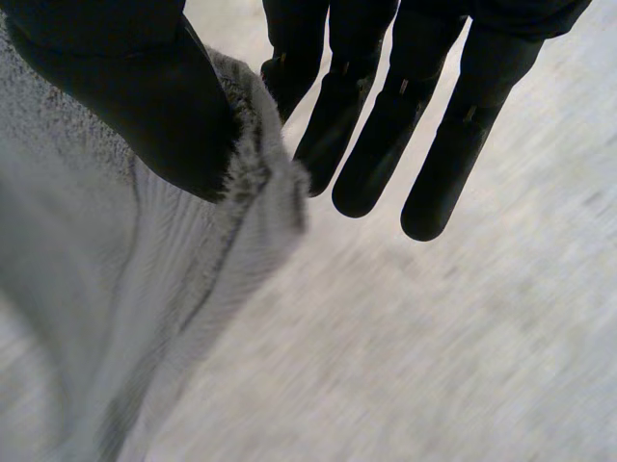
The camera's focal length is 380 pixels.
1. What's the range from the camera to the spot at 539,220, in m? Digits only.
0.442
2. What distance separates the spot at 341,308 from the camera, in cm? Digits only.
44.3
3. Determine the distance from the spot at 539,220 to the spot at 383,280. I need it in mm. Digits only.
196
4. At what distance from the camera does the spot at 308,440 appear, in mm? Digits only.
437
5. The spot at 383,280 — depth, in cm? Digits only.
44.3
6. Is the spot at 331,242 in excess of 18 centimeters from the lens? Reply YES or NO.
YES.
